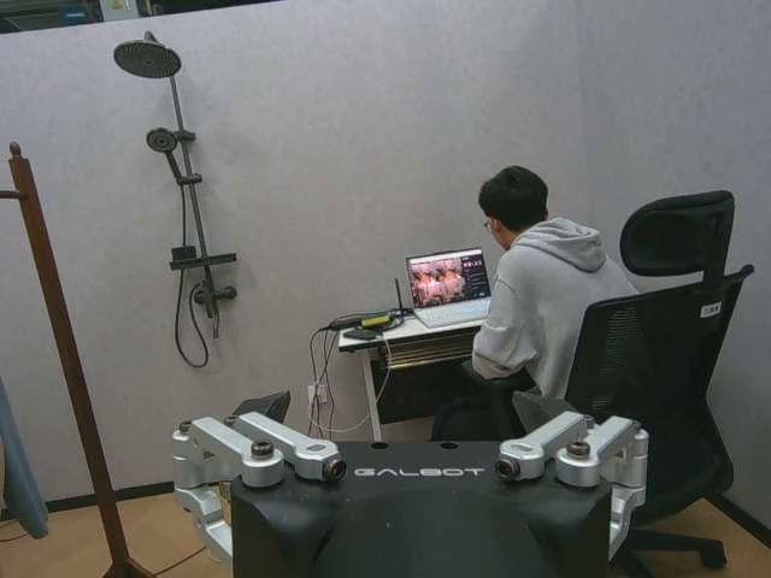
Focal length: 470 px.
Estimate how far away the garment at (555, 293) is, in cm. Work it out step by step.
Real size ≈ 47.0 cm
Edges: (497, 377), (597, 233)
Apparent size = √((597 − 497)² + (377 − 233)²) = 175 px
Distance from the camera = focal length × real size ÷ apparent size = 470 × 47.0 ÷ 175 = 126.2 cm
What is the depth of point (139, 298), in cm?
222.3
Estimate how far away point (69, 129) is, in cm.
210.9
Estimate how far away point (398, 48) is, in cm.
213.3
